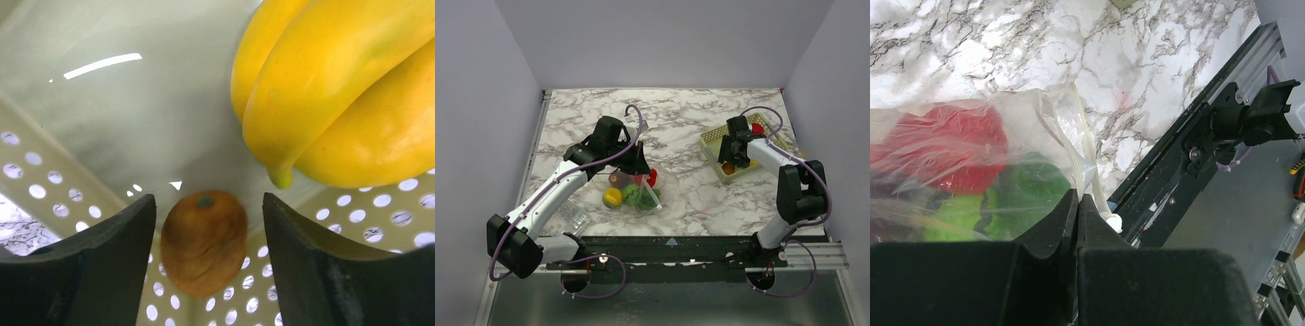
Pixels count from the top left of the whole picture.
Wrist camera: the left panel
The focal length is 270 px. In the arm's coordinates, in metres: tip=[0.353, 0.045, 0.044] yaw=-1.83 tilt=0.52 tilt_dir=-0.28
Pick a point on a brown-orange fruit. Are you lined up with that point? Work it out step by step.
Brown-orange fruit: pixel (203, 241)
Where the gripper would land: (209, 179)
Gap right in the image ≈ -0.003 m
Gap up in the image ≈ -0.020 m
Image right, in the arm's axes = (cos(yaw), sin(yaw)) = (cos(-1.83), sin(-1.83)) = (-0.256, -0.967)
Image up, in the arm's axes = (-sin(yaw), cos(yaw)) = (0.967, -0.256)
Move = gap right * image right + gap up * image up = -0.003 * (-0.256, -0.967) + (-0.020) * (0.967, -0.256) = (-0.019, 0.008) m
Goal = tip + move = (0.353, 0.045) + (-0.019, 0.008) = (0.334, 0.053) m
Length of the move = sqrt((-0.019)^2 + 0.008^2) = 0.021 m
Lined up (within 0.02 m)? 0.021 >= 0.02, so no
